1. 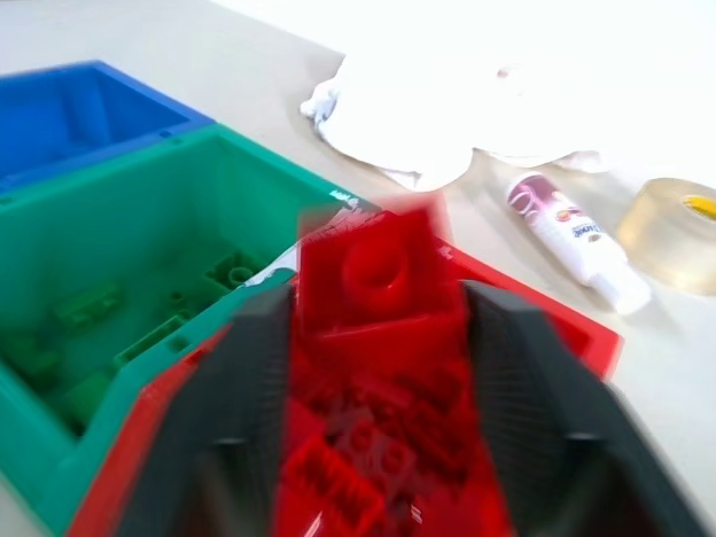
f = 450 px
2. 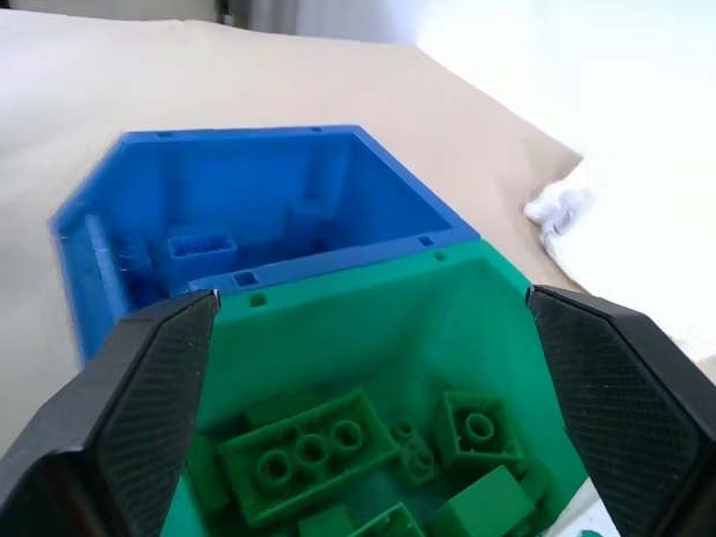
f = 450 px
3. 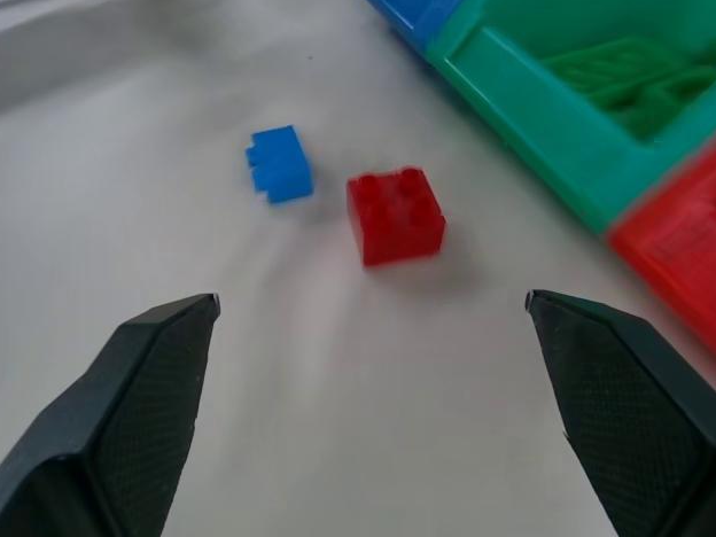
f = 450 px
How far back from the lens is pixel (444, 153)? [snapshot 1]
15.4 inches
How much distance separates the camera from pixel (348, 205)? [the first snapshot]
8.8 inches
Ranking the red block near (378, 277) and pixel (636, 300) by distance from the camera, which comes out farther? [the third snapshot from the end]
pixel (636, 300)
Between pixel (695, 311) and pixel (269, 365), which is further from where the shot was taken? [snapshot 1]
pixel (695, 311)
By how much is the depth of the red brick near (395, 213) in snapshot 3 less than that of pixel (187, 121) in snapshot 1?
3.6 inches
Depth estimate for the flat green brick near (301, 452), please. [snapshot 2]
6.8 inches
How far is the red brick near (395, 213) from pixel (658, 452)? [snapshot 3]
4.6 inches
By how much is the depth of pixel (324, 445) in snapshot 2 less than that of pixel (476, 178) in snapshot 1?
9.0 inches
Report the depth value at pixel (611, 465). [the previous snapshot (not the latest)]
2.9 inches
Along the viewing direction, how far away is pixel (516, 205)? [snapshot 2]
16.6 inches
